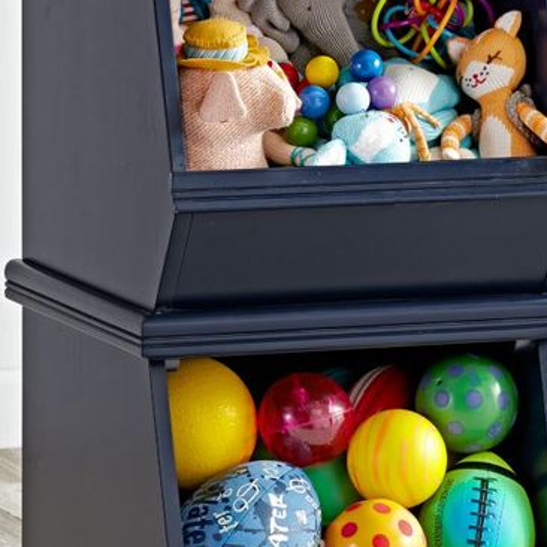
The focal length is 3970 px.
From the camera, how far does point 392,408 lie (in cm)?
451

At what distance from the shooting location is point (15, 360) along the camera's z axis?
682cm

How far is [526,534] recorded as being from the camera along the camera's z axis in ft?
14.5

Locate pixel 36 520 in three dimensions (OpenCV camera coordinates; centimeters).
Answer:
(-28, 29, 471)

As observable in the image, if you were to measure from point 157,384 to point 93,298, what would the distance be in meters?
0.20

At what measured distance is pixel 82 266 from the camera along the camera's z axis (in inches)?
174

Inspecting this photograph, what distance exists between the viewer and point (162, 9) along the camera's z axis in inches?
159

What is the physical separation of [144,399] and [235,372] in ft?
0.98

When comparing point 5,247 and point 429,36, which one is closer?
point 429,36

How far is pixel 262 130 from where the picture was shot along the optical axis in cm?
422

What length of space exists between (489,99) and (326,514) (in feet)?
1.66

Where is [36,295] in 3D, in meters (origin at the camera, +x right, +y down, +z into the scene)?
(-0.27, 0.02, 4.56)

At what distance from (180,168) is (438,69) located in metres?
0.59

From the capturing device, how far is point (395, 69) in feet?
14.4

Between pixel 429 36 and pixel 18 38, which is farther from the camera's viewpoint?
pixel 18 38

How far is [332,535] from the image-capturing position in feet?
14.4

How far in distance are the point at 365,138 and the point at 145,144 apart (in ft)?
0.90

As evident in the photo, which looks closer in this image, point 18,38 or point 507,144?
point 507,144

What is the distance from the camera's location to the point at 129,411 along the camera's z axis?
14.0 ft

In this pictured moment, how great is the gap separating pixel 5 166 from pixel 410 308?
255cm

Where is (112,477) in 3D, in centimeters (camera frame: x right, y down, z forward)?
(-18, 22, 436)
